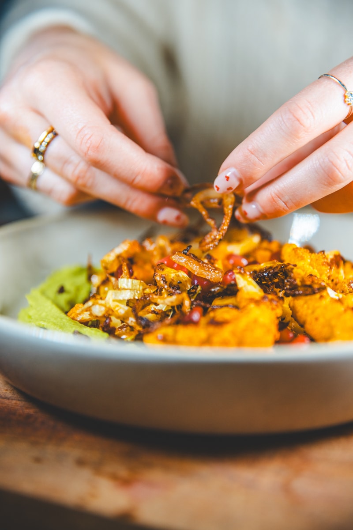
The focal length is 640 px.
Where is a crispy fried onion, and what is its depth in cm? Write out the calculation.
Pixel: (213, 202)
Edge pixels: (210, 185), (211, 249)
Size in the image = √((211 - 210)² + (249 - 185)²) = 64 px
True size ≈ 3.4 cm
Distance = focal length × true size / size in the image = 640 × 3.4 / 64 = 34.0 cm
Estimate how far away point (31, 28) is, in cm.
45.5
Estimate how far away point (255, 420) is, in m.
0.231
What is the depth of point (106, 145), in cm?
32.1
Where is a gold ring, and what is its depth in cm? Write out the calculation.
Pixel: (43, 143)
Edge pixels: (35, 158), (53, 127)
Size in the image = √((53 - 35)² + (158 - 127)²) = 36 px
True size ≈ 2.0 cm
Distance = focal length × true size / size in the image = 640 × 2.0 / 36 = 35.6 cm
